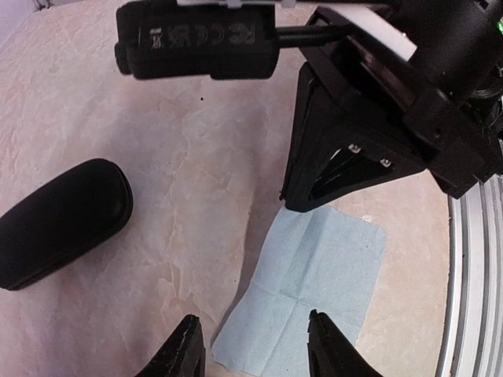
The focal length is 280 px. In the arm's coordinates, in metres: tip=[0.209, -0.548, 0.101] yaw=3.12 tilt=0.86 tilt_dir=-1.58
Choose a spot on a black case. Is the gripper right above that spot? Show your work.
Black case: at (82, 207)
Where the gripper would land: (257, 315)
Error right in the image ≈ -0.123 m
Error up in the image ≈ 0.067 m
Image right, in the arm's axes = (cos(yaw), sin(yaw)) = (cos(3.12), sin(3.12)) = (-1.000, 0.022)
Image up, in the arm's axes = (-sin(yaw), cos(yaw)) = (-0.022, -1.000)
Move = error right × image right + error up × image up = -0.123 × (-1.000, 0.022) + 0.067 × (-0.022, -1.000) = (0.122, -0.070) m
Target = tip + move = (0.209, -0.548) + (0.122, -0.070) = (0.331, -0.618) m
Distance to move = √(0.122² + (-0.070)²) = 0.141 m
Lined up (within 0.02 m)? 0.141 ≥ 0.02, so no
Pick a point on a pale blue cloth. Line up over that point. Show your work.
Pale blue cloth: at (322, 254)
Where the gripper would land: (257, 315)
Error right in the image ≈ 0.048 m
Error up in the image ≈ 0.041 m
Image right, in the arm's axes = (cos(yaw), sin(yaw)) = (cos(3.12), sin(3.12)) = (-1.000, 0.022)
Image up, in the arm's axes = (-sin(yaw), cos(yaw)) = (-0.022, -1.000)
Move = error right × image right + error up × image up = 0.048 × (-1.000, 0.022) + 0.041 × (-0.022, -1.000) = (-0.049, -0.040) m
Target = tip + move = (0.209, -0.548) + (-0.049, -0.040) = (0.160, -0.588) m
Distance to move = √((-0.049)² + (-0.040)²) = 0.063 m
Lined up already (within 0.02 m)? 0.063 ≥ 0.02, so no
